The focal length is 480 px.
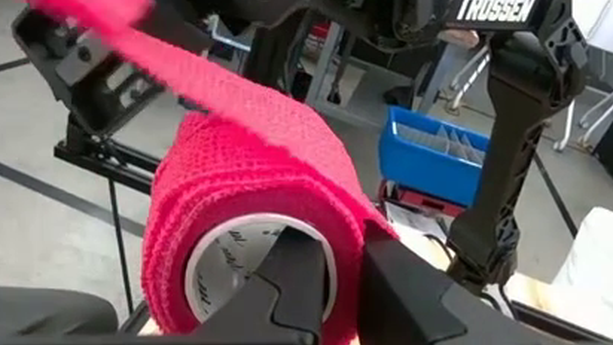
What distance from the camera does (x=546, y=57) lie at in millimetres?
430

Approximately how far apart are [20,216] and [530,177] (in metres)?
3.31

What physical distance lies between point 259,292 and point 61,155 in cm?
74.9

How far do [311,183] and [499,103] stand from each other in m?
0.47

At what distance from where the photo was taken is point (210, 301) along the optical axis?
0.09 metres

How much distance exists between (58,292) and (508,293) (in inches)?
27.26

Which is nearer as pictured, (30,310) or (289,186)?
(289,186)

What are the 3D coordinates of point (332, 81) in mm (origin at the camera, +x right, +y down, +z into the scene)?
(160, -571, 2984)

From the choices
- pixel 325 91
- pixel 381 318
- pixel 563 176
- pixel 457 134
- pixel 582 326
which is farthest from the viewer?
pixel 563 176

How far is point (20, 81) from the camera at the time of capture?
2604mm

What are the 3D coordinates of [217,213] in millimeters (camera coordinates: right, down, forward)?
(-15, 7, 83)

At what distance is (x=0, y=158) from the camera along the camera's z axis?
6.623 feet

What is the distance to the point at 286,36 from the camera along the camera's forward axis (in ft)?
1.88

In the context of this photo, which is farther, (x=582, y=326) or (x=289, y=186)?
(x=582, y=326)

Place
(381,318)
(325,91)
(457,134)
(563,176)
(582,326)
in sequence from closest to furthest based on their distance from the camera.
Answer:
(381,318), (582,326), (457,134), (325,91), (563,176)

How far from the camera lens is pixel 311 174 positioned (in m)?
0.09

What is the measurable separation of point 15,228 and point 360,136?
199.9 centimetres

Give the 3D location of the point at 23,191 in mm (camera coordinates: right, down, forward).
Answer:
(-1141, 74, 1897)

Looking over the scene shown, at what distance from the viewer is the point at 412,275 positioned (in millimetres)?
77

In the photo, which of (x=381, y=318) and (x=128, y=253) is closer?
(x=381, y=318)

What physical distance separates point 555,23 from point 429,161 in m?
1.67

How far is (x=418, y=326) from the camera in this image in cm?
6.4

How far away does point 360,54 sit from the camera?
359.8cm
